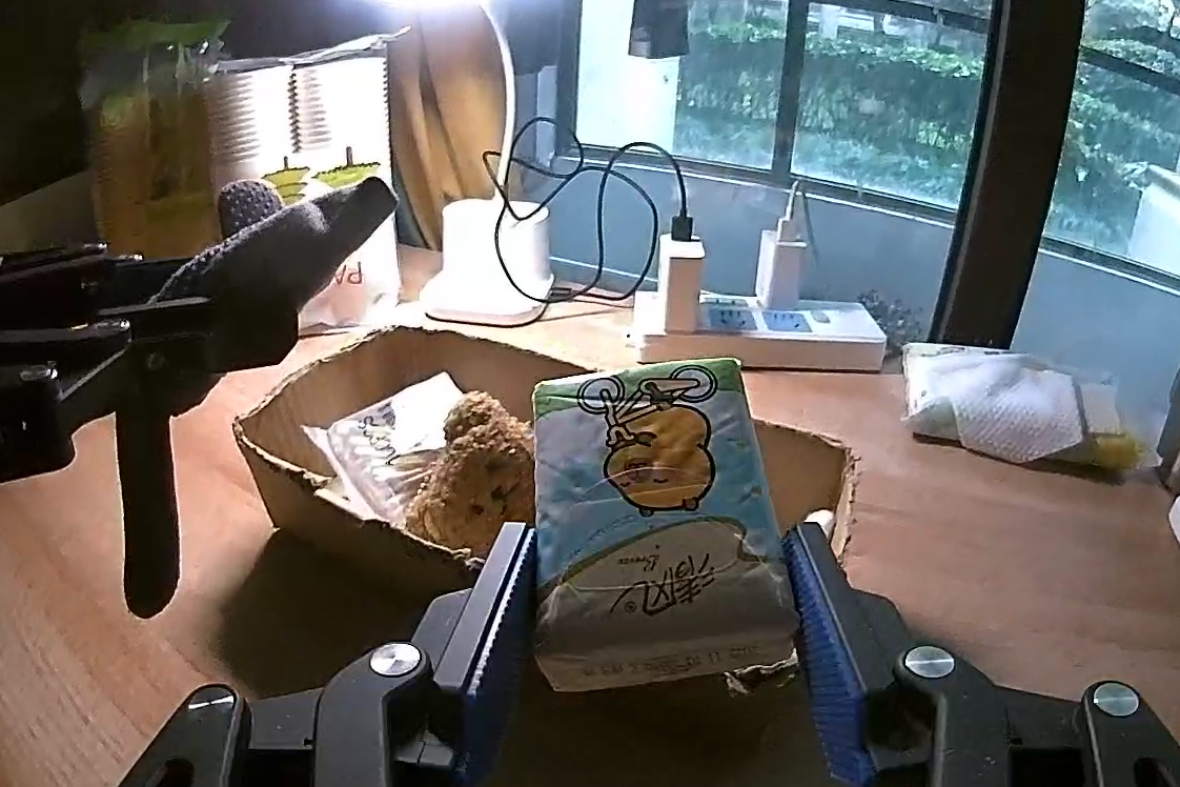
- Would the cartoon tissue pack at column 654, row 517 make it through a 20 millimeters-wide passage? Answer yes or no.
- no
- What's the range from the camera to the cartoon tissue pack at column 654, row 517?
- ~11.5 centimeters
